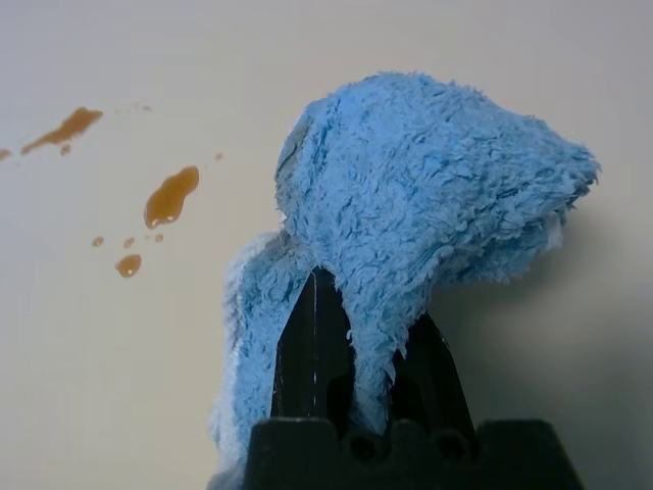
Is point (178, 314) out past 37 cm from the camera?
no

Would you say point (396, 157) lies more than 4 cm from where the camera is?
yes

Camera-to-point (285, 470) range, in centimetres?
5.8

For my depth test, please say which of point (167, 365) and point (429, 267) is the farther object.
point (167, 365)

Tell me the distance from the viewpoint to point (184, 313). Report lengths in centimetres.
18.7

